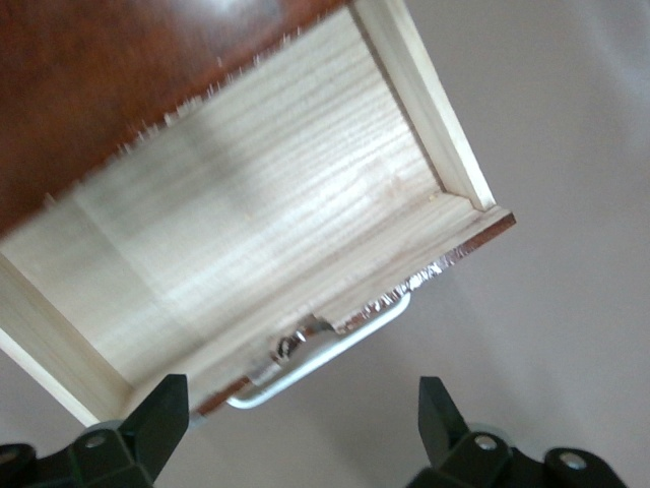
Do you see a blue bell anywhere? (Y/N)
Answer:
N.
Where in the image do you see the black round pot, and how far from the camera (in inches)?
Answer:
I don't see any black round pot in this image.
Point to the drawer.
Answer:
(263, 214)
